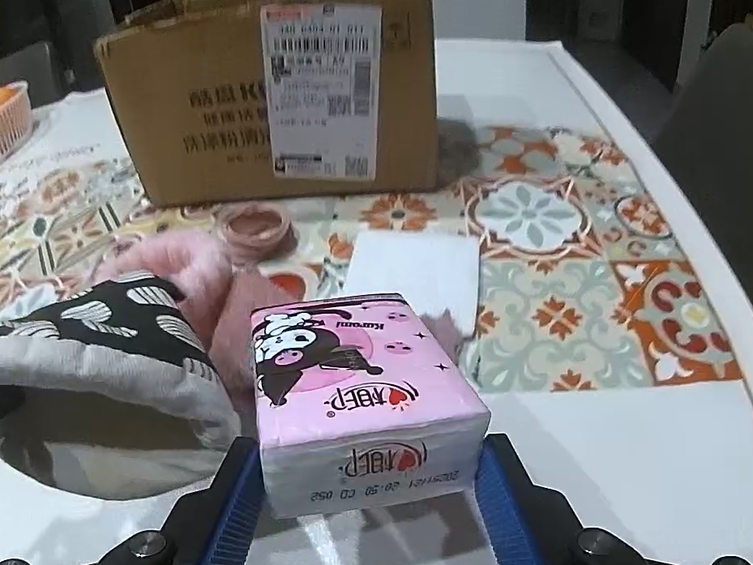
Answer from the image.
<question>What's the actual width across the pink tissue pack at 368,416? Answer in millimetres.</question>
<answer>49mm.</answer>
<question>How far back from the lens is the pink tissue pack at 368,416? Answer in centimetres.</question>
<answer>10.6cm.</answer>
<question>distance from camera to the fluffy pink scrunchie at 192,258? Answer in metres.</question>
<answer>0.256m.</answer>
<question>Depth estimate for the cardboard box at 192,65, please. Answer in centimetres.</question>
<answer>28.3cm.</answer>
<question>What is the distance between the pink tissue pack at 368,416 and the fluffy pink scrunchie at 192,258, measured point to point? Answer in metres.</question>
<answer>0.185m.</answer>
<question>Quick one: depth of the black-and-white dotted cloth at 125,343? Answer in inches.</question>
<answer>4.9in.</answer>
